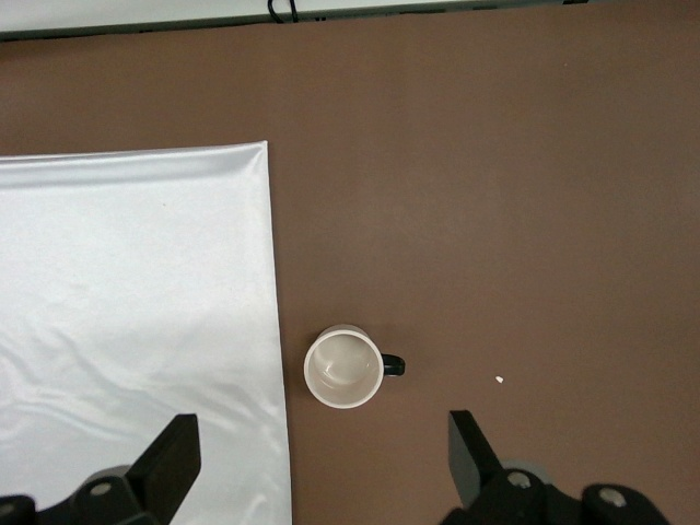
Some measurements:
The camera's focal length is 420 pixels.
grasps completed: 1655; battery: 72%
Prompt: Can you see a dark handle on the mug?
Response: Yes, the mug has a dark handle.

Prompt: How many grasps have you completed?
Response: 1655 grasps

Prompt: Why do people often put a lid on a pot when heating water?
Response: A lid traps heat and steam, so the water boils sooner.

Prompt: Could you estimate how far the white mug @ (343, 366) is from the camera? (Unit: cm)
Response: 59.2 cm.

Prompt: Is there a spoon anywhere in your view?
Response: No, there is no spoon in view.

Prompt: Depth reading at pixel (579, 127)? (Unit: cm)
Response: 60.0 cm.

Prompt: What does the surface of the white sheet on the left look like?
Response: It is smooth and slightly shiny, with soft wrinkles.

